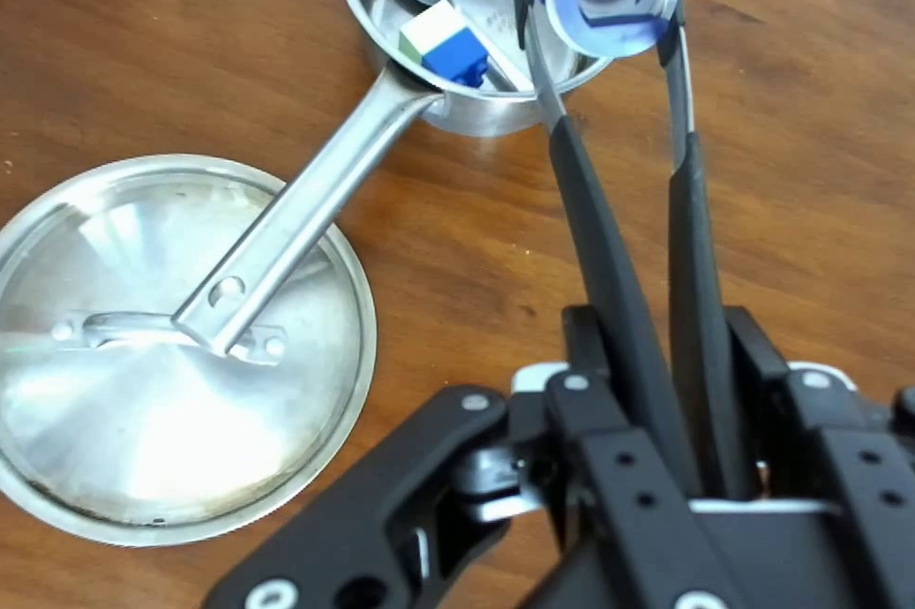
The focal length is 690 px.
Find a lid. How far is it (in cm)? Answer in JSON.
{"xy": [163, 440], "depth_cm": 33.7}
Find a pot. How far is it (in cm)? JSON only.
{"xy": [486, 113], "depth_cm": 35.1}
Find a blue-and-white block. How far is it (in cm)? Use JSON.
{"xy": [454, 51], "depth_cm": 34.3}
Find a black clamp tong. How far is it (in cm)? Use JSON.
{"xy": [613, 258], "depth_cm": 15.3}
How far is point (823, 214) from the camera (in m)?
0.450
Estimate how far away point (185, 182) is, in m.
0.358
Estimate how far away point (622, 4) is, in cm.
21.9
